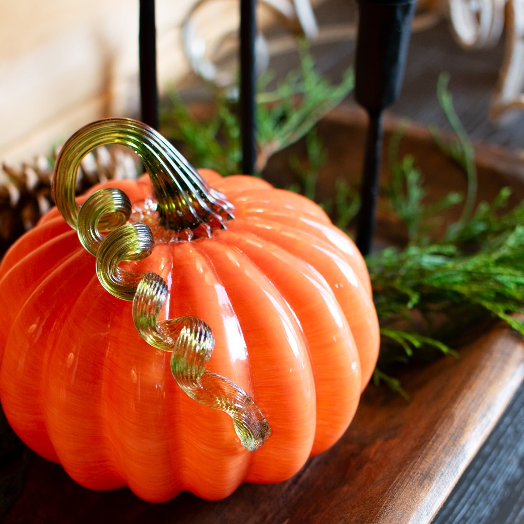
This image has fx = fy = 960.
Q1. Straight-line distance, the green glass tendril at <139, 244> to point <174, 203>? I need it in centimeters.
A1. 3.0 cm

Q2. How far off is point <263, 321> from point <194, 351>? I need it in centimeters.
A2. 3.9 cm

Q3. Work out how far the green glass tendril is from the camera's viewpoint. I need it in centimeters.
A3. 33.0 cm

